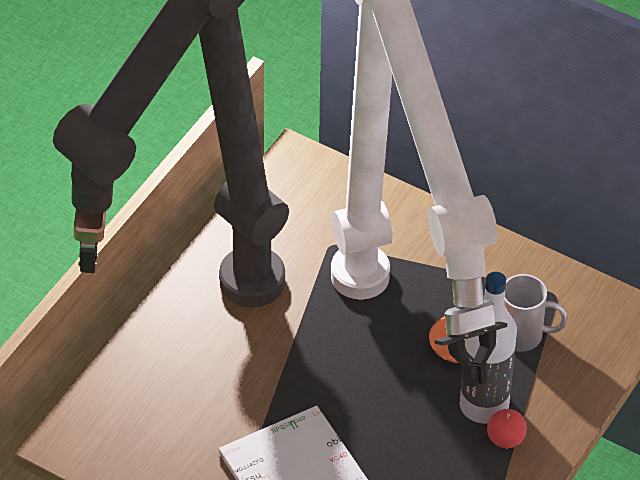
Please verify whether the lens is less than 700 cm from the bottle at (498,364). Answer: Yep.
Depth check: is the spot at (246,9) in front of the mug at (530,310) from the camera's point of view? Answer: Nope.
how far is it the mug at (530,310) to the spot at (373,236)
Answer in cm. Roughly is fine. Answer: 27
